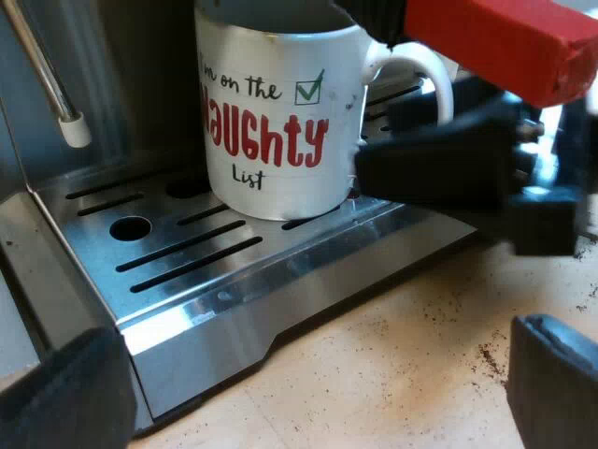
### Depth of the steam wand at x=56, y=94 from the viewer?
26.8 centimeters

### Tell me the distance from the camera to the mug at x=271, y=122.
24.8 centimeters

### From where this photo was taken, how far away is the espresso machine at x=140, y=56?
28.7 centimeters

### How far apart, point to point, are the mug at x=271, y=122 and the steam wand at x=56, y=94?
10.5 centimeters

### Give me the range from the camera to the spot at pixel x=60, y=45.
26.2 centimeters

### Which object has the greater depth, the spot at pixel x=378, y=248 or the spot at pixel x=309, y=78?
the spot at pixel x=378, y=248

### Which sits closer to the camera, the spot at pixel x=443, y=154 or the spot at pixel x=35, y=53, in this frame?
the spot at pixel x=443, y=154

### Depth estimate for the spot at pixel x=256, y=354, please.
26.2 centimeters

